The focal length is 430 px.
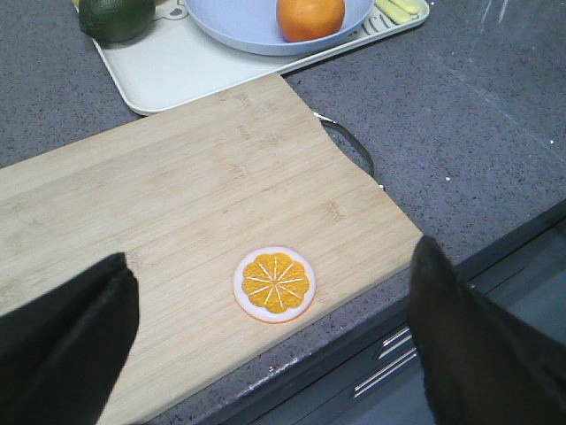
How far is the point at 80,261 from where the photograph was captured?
0.316 metres

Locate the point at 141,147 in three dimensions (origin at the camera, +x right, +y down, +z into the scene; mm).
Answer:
(-126, -40, 383)

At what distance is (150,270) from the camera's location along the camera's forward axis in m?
0.313

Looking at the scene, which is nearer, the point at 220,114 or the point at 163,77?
the point at 220,114

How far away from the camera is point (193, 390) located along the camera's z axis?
26.8 cm

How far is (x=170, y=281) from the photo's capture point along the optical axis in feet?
1.012

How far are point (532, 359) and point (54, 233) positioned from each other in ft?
1.105

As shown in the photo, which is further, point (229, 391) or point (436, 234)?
point (436, 234)

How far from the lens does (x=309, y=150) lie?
384mm

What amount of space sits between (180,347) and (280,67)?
296mm

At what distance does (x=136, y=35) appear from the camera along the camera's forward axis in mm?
494

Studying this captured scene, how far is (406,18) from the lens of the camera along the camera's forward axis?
52.3cm

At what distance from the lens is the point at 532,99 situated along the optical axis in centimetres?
45.0

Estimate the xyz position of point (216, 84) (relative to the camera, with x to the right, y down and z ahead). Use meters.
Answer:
(-0.071, -0.113, 0.454)

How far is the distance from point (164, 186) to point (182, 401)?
165mm

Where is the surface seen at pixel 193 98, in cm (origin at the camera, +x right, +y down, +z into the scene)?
(-8.8, -9.2, 42.4)

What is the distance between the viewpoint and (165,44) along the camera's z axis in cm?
49.5

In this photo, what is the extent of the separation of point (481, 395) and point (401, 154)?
1.117 ft

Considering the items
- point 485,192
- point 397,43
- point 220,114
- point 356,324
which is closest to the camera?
point 356,324

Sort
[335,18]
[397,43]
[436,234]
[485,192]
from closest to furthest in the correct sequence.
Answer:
1. [436,234]
2. [485,192]
3. [335,18]
4. [397,43]

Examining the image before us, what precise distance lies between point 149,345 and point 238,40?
1.027 ft

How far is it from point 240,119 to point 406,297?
0.214 metres
